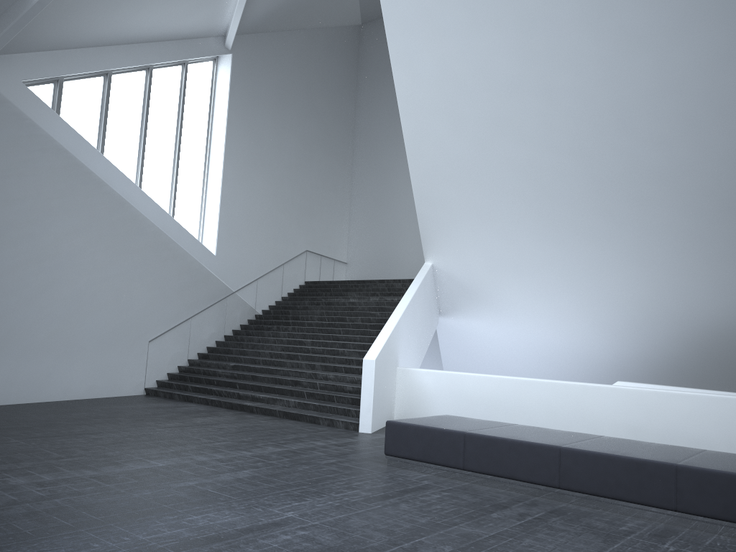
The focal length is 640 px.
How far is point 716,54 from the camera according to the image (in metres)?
8.68

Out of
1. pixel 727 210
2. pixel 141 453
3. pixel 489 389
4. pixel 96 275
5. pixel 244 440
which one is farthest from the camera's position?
pixel 96 275

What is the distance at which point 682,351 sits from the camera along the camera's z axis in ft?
43.6

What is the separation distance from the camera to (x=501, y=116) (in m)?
11.8

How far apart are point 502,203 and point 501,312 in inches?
153

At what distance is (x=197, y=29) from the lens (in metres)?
16.3

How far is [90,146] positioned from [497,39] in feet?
28.6

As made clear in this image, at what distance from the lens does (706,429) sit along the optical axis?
30.3 ft

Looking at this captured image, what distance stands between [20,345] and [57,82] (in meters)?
5.59

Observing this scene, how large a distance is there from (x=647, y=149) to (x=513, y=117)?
2.40 m

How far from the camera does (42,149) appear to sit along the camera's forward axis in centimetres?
1257

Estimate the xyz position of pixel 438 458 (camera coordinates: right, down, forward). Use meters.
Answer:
(0.84, 2.18, 7.64)

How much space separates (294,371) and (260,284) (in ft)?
20.3

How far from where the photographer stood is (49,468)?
6845 mm

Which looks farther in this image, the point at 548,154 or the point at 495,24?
the point at 548,154

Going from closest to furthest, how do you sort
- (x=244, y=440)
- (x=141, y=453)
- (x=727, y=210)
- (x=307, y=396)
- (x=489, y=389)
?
1. (x=141, y=453)
2. (x=244, y=440)
3. (x=727, y=210)
4. (x=489, y=389)
5. (x=307, y=396)

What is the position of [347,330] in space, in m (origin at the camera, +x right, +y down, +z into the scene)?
(-0.52, 1.40, 16.21)

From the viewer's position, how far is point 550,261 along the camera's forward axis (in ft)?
45.4

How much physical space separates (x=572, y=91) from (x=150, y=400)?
1058cm

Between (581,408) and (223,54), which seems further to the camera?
(223,54)

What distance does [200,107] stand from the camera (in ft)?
59.0

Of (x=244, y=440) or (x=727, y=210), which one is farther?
(x=727, y=210)

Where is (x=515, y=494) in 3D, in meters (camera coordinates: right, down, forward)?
(1.60, 2.37, 6.90)
